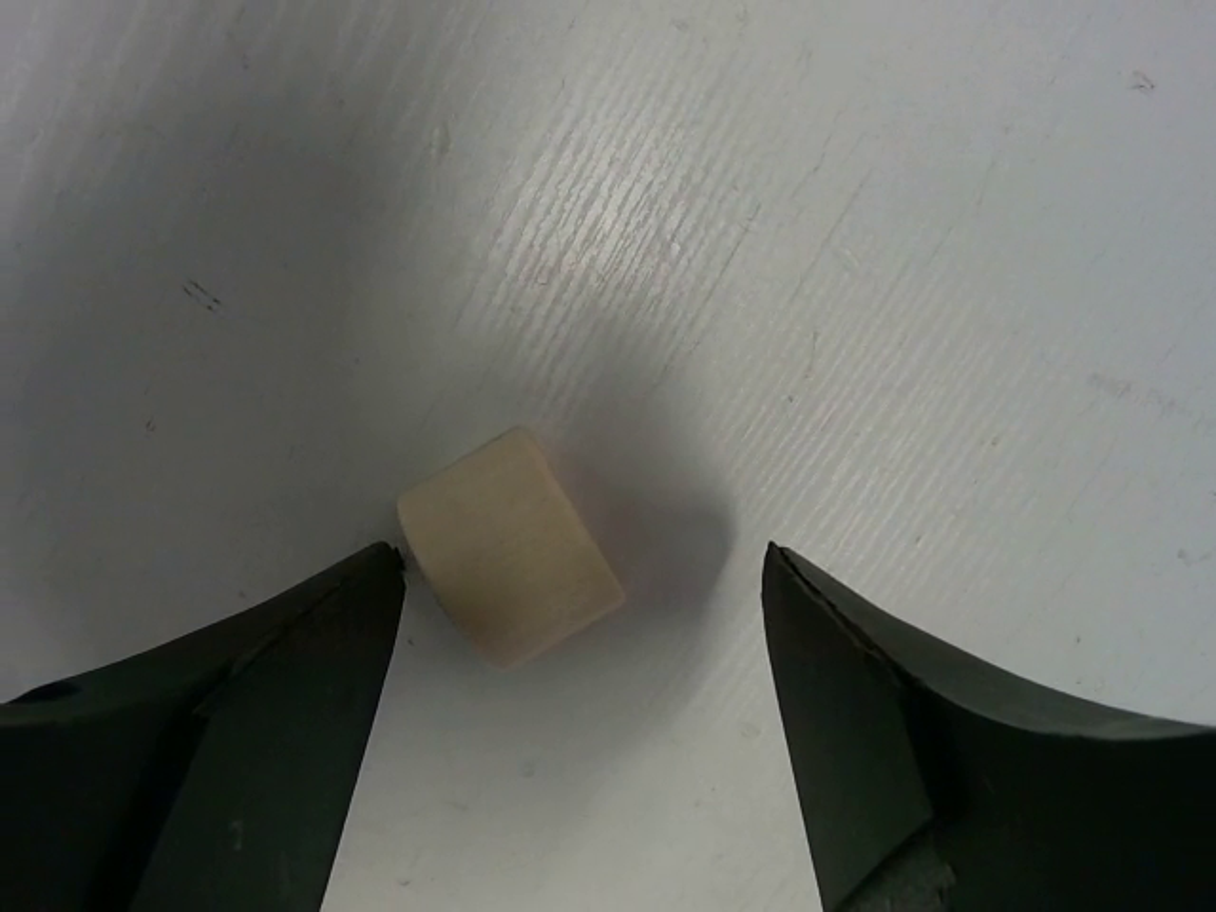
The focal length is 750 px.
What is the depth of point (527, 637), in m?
0.140
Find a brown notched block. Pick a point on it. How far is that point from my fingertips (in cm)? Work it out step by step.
Where the fingertips would meet: pixel (577, 550), depth ≈ 14.9 cm
Brown notched block: pixel (513, 565), depth ≈ 13.4 cm
Ahead = object depth - fingertip depth = 13.4 - 14.9 = -1.5 cm
Right of the fingertips ≈ -1.1 cm
Down from the fingertips ≈ 0.1 cm
Straight-line distance = √(ahead² + right² + down²) = √((-1.5)² + (-1.1)² + 0.1²) = 1.9 cm
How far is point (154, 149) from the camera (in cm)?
11.9
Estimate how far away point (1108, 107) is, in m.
0.151
